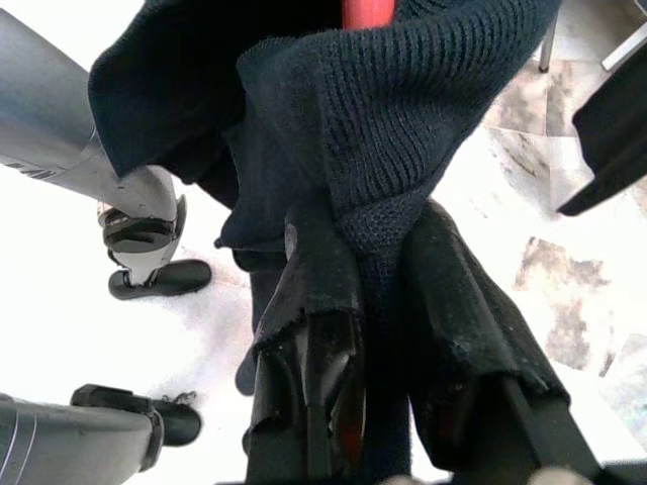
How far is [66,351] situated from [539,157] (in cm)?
118.2

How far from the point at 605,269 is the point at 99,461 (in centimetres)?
111.3

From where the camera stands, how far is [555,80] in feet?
4.023

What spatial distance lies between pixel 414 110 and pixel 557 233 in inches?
43.71

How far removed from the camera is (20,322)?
732mm

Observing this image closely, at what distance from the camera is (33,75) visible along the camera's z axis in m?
0.243

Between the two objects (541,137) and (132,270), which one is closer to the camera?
(132,270)

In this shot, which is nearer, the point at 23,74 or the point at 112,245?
the point at 23,74

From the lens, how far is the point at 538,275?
3.147 ft

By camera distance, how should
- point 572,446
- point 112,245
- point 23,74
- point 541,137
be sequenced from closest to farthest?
1. point 572,446
2. point 23,74
3. point 112,245
4. point 541,137

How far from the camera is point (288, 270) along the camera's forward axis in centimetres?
6.4

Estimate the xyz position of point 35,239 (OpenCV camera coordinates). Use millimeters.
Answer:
(-555, 8, 787)

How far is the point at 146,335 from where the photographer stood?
0.743 metres

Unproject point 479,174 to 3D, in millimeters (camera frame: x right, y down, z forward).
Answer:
(399, -157, 1035)

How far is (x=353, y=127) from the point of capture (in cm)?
6.2

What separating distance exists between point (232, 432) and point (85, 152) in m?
0.586

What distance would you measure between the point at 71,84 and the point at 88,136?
3.6 centimetres

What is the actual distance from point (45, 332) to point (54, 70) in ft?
2.107

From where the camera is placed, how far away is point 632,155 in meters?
0.815

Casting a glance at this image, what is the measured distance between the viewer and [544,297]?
94.2 cm

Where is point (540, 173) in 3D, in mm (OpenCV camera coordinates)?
(577, -166, 1074)

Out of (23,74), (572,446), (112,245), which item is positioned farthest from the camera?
(112,245)

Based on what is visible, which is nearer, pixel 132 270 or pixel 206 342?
pixel 132 270
